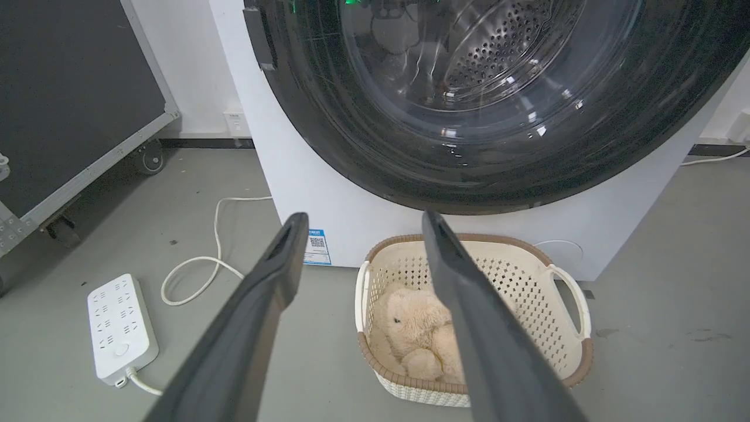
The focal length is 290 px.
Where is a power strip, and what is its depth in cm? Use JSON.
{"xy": [123, 340], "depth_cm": 51.0}
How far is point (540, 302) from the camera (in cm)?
45.1
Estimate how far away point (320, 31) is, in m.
0.318
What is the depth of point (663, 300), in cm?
53.4
